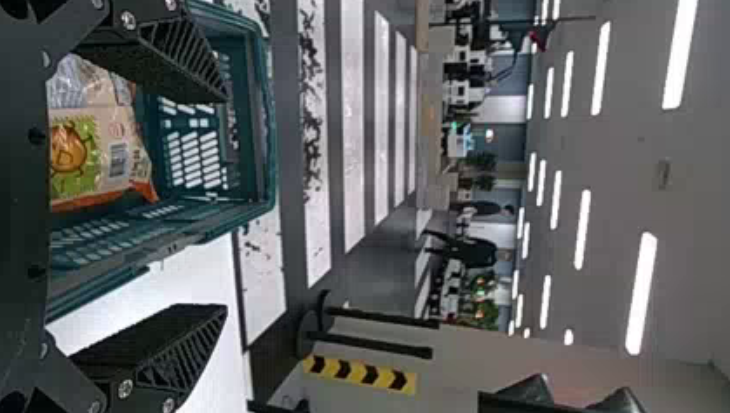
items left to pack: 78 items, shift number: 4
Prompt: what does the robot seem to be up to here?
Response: picking or packing packaged goods

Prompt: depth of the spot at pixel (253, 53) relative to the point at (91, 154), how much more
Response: 8 cm

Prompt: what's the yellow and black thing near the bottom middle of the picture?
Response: a sign or strip with black chevron arrows

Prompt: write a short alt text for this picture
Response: a sideways view of a robot gripper near a teal plastic basket holding packaged goods, in a big room with a striped floor.

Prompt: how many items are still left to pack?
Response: 78 items

